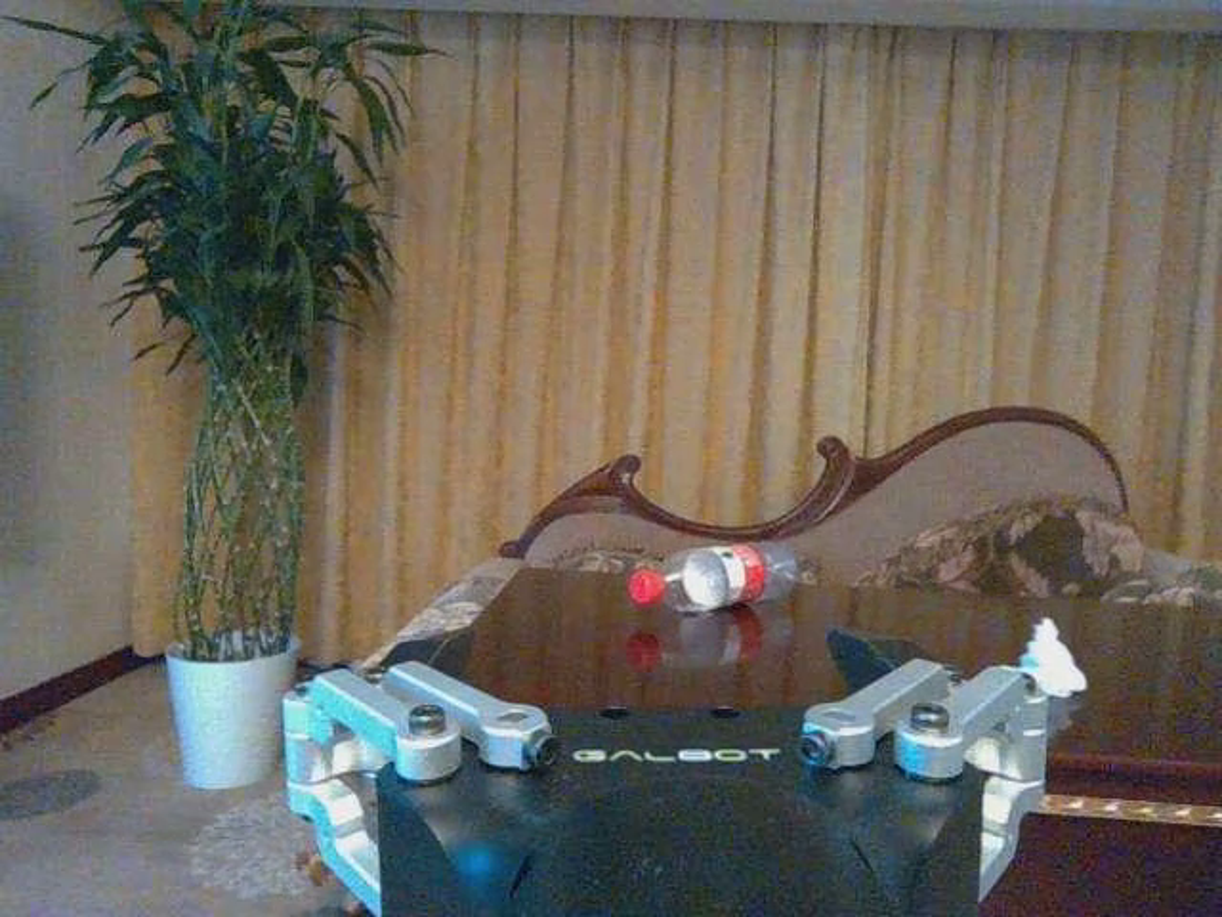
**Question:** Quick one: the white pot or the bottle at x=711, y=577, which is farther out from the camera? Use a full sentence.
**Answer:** For the bottle at x=711, y=577 versus the white pot, the deeper object is the white pot.

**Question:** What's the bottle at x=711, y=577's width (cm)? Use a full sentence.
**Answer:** The true width of the bottle at x=711, y=577 is 6.3 centimetres.

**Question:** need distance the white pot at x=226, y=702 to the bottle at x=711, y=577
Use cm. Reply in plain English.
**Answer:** Straight-line distance, the white pot at x=226, y=702 to the bottle at x=711, y=577: 165.9 centimetres.

